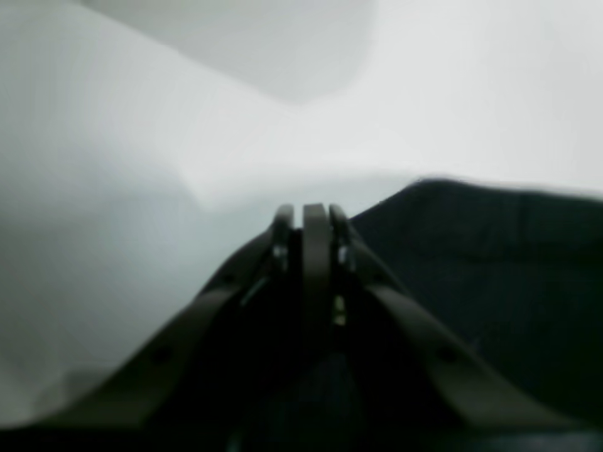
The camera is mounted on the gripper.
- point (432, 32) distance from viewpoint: 0.222m
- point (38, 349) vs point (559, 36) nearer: point (38, 349)
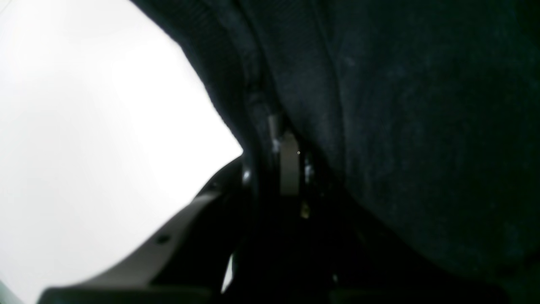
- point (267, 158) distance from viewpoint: 0.092m
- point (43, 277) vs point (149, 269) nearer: point (149, 269)
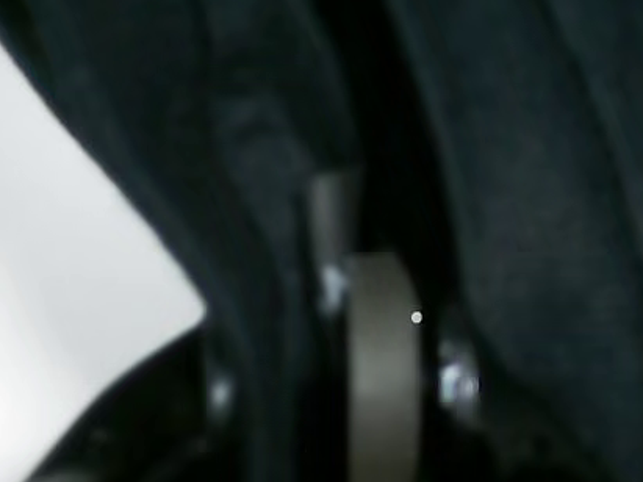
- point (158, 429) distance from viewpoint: 0.084m
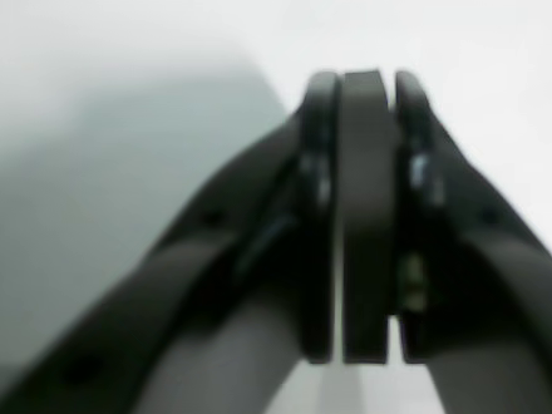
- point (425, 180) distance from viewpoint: 0.091m
